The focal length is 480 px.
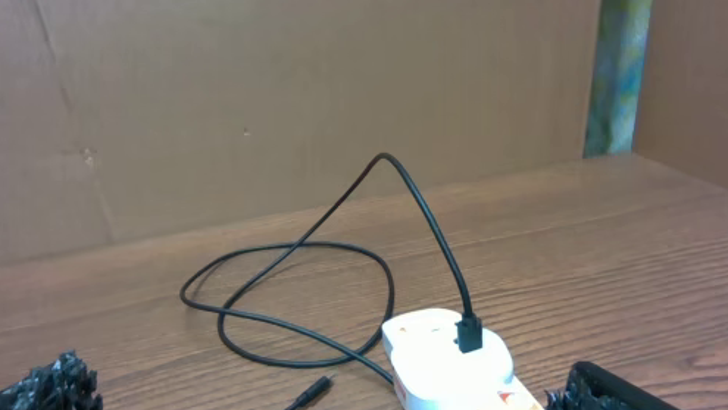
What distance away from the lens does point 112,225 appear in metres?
0.584

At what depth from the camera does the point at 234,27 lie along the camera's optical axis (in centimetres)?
53.6

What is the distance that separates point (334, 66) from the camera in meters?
0.577

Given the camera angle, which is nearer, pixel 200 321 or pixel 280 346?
pixel 280 346

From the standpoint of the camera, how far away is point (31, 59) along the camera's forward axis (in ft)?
1.642

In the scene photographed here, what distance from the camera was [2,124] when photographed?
515mm

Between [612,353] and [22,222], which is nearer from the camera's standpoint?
[612,353]

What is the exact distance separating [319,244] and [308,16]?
0.263 meters

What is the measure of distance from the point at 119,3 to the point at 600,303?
1.829 ft

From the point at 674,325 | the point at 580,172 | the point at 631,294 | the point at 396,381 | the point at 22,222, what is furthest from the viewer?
the point at 580,172

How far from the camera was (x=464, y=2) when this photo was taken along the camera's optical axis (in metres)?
0.582

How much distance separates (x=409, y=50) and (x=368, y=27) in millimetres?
59

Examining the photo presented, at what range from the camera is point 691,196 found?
55.8 cm

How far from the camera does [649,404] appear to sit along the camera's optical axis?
7.5 cm

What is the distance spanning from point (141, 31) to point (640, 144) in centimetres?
66.2

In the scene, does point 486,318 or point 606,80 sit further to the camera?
point 606,80

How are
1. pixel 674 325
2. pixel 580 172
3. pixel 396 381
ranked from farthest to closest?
pixel 580 172 → pixel 674 325 → pixel 396 381

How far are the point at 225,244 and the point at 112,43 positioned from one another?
259 millimetres

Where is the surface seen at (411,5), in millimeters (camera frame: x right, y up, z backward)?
(55, 237, -570)

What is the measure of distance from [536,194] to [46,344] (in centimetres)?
55.1

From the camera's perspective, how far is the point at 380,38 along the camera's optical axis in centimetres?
57.6

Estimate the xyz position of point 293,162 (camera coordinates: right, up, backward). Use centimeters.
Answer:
(-9.1, 5.5, -60.8)

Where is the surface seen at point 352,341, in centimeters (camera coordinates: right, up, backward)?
(-1.0, -11.0, -38.3)
